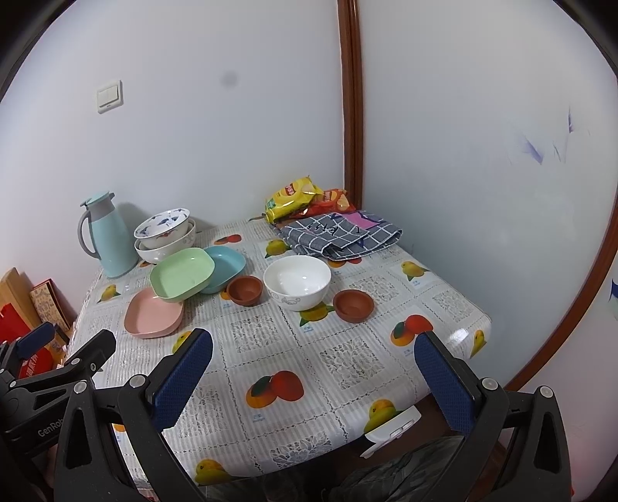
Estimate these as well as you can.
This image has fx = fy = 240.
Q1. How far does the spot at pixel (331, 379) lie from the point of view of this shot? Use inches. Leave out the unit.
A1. 12.4

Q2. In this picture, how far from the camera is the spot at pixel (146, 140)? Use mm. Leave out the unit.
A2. 509

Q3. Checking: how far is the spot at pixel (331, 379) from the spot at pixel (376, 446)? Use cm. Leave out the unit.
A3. 44.3

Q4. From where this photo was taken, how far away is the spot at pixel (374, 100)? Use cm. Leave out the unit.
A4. 63.8

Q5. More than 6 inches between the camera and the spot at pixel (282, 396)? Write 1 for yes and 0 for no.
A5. 1

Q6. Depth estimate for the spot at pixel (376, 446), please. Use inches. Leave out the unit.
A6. 20.5

